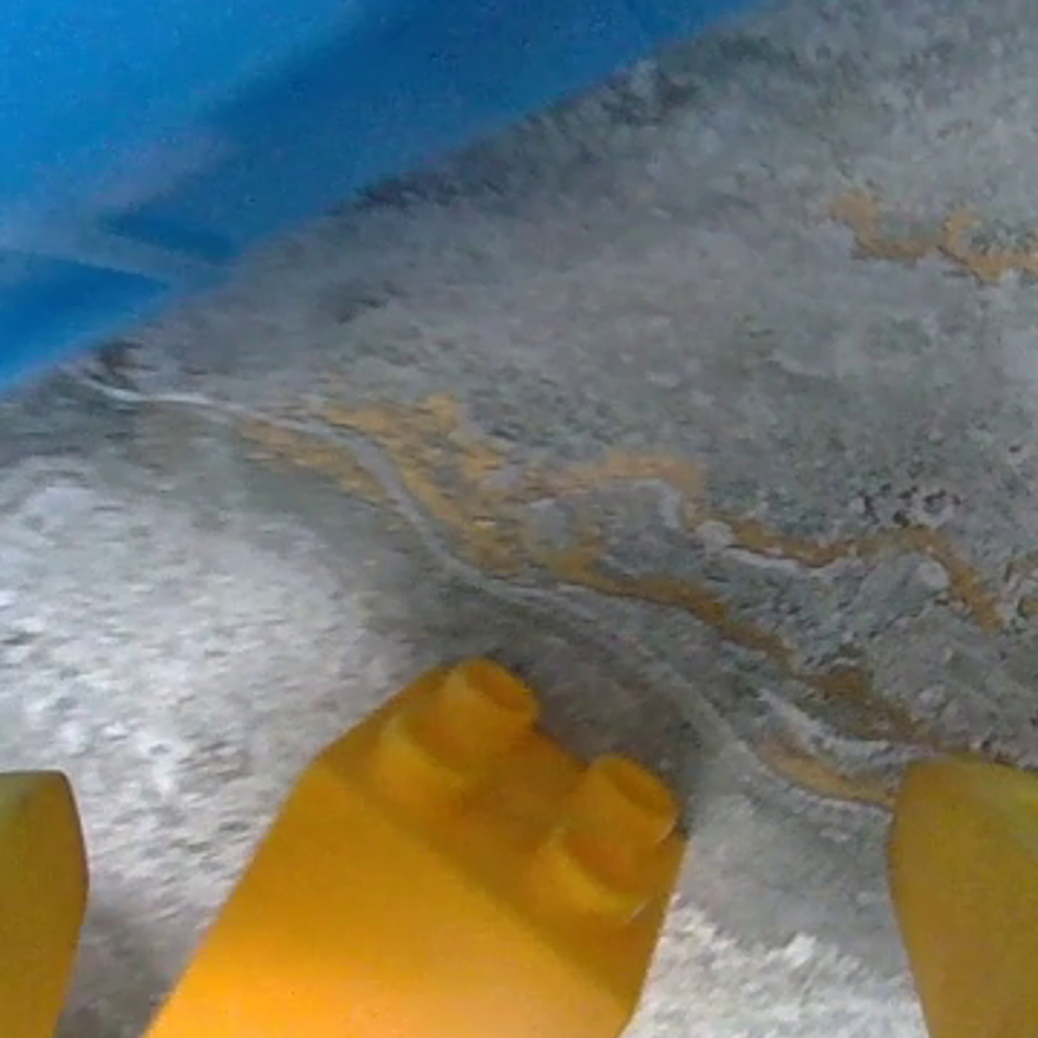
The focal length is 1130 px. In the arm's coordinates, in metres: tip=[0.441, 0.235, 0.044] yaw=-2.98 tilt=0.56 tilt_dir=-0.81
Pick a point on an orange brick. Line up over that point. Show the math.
Orange brick: pixel (419, 947)
Going straight down, the gripper lands at: (489, 822)
Error right in the picture ≈ -0.003 m
Error up in the picture ≈ -0.008 m
Picture right, in the arm's axes = (cos(yaw), sin(yaw)) = (cos(-2.98), sin(-2.98)) = (-0.987, -0.161)
Picture up, in the arm's axes = (-sin(yaw), cos(yaw)) = (0.161, -0.987)
Move = error right × picture right + error up × picture up = -0.003 × (-0.987, -0.161) + (-0.008) × (0.161, -0.987) = (0.002, 0.008) m
New position = tip + move = (0.441, 0.235) + (0.002, 0.008) = (0.443, 0.243) m
Distance to move = √(0.002² + 0.008²) = 0.008 m
Lined up before moving (within 0.02 m)? 0.008 < 0.02, so yes
